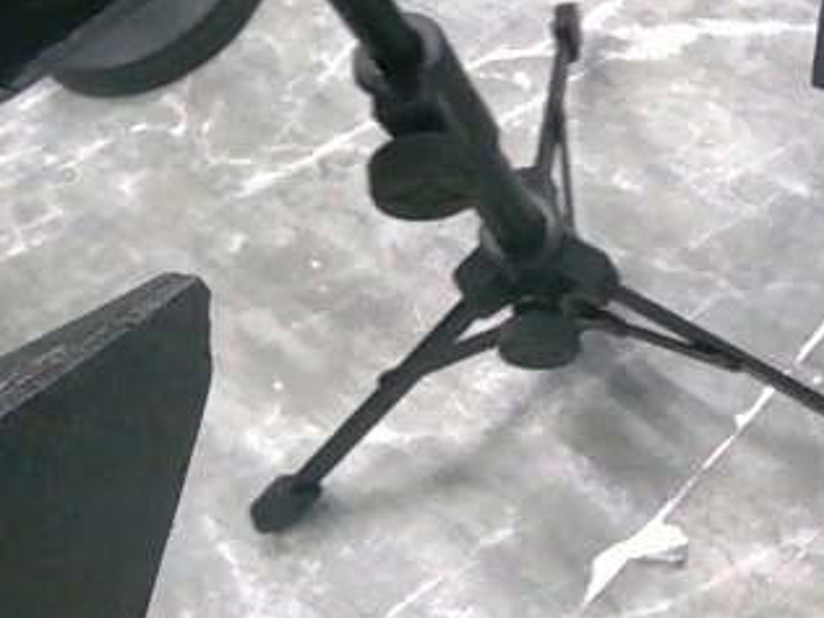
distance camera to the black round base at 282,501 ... 13 inches
